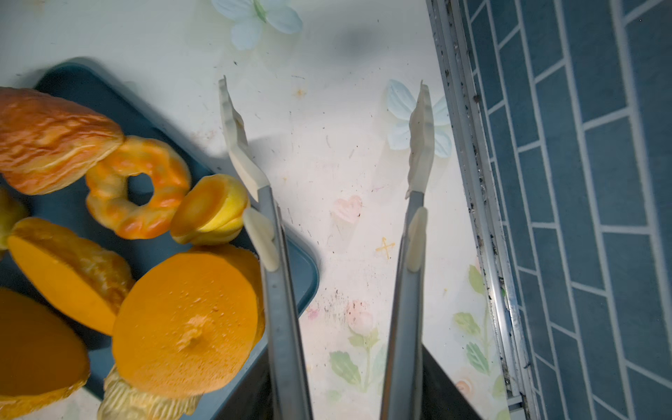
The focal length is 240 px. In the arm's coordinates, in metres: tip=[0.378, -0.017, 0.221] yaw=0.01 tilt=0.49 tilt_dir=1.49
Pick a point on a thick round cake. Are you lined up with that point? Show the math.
Thick round cake: at (189, 324)
Spot straight below the gripper: (331, 266)
Gap right in the image ≈ -0.123 m
Gap up in the image ≈ -0.030 m
Image right, in the arm's axes = (cos(yaw), sin(yaw)) = (cos(0.01), sin(0.01)) = (1.000, 0.010)
Image up, in the arm's axes = (-sin(yaw), cos(yaw)) = (-0.010, 1.000)
Move = gap right * image right + gap up * image up = -0.123 * (1.000, 0.010) + (-0.030) * (-0.010, 1.000) = (-0.123, -0.031) m
Target = tip + move = (0.378, -0.017) + (-0.123, -0.031) = (0.255, -0.048) m
Distance to move = sqrt((-0.123)^2 + (-0.031)^2) = 0.127 m
Lined up (within 0.02 m)? 0.127 >= 0.02, so no
